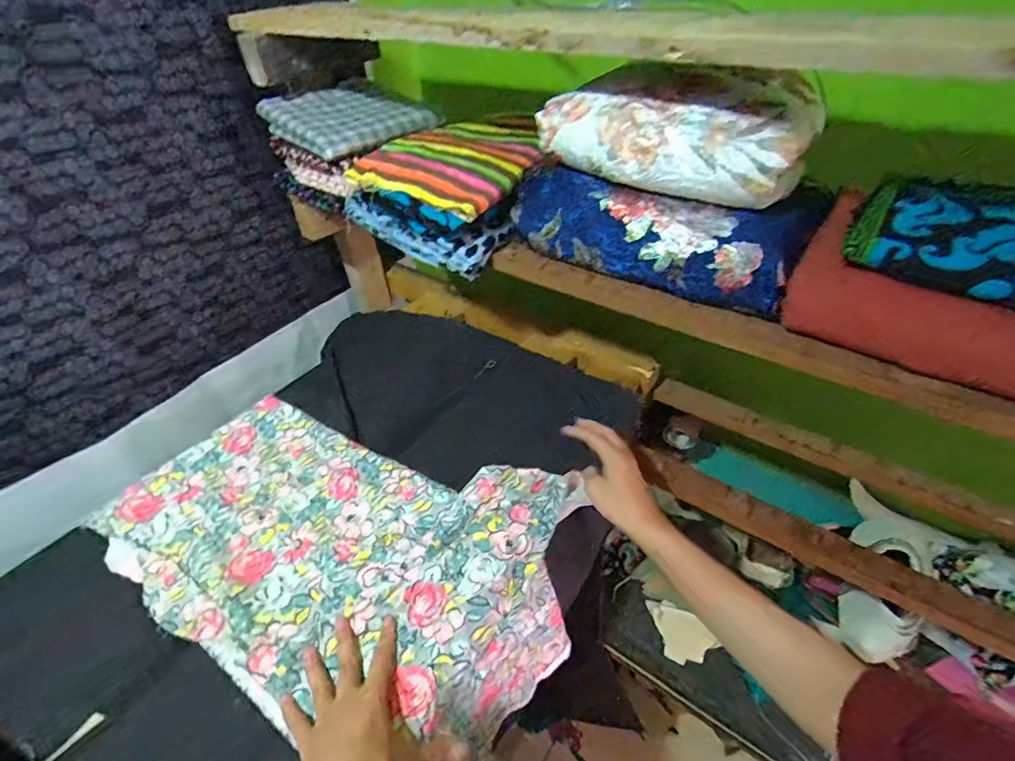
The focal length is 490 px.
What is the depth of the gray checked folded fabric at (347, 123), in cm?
68.3
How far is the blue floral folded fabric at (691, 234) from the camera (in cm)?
51.3
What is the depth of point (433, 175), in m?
0.600
